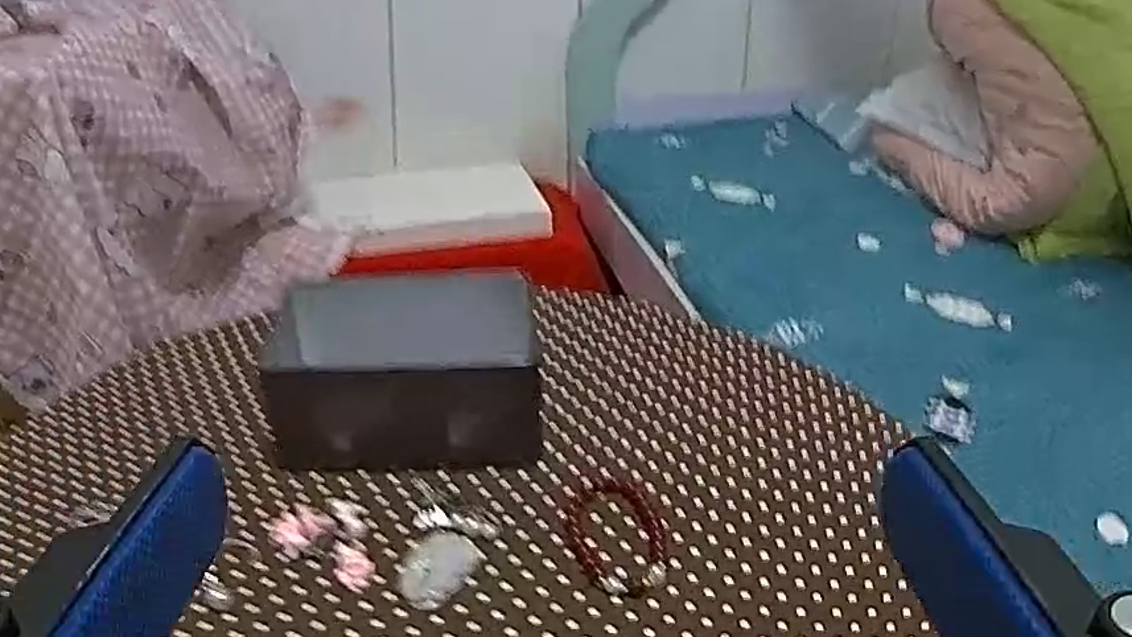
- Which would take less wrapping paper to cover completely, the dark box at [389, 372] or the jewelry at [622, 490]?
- The jewelry
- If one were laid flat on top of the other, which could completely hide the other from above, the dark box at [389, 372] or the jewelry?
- The dark box
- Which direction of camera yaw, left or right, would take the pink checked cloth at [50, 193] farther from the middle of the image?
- Right
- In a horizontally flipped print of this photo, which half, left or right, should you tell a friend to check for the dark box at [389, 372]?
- Right
